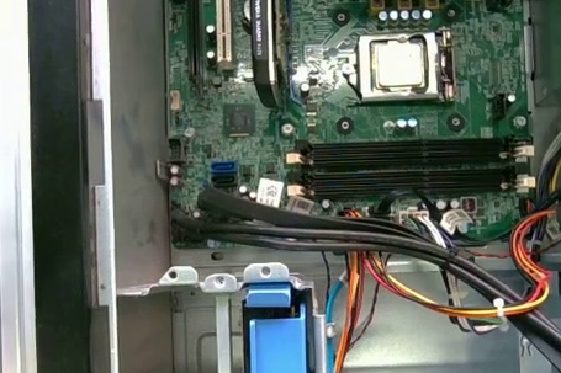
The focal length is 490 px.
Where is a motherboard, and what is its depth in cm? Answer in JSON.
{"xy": [339, 81], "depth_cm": 33.0}
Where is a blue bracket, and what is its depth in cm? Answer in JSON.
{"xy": [276, 340], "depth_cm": 18.7}
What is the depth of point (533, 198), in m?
0.324
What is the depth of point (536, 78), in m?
0.334
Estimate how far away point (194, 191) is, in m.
0.329
